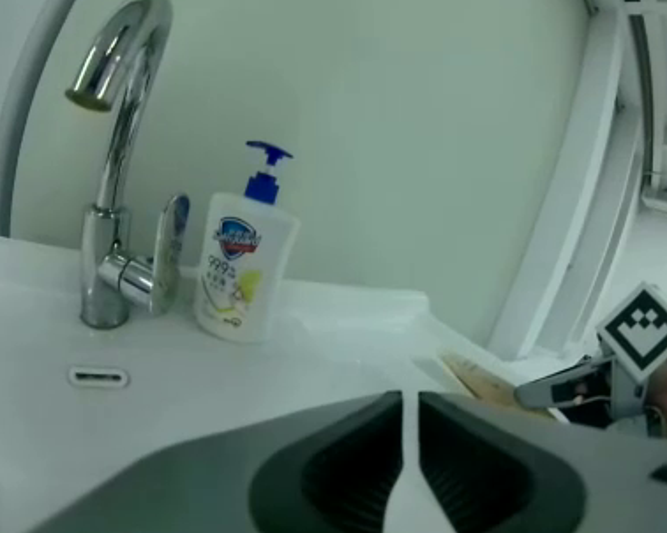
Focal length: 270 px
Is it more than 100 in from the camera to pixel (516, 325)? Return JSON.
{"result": false}
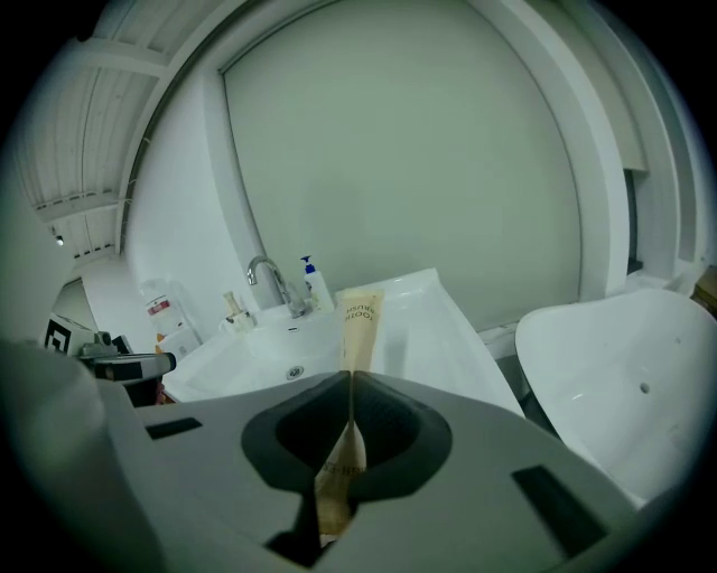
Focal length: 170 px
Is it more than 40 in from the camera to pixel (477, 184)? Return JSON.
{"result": false}
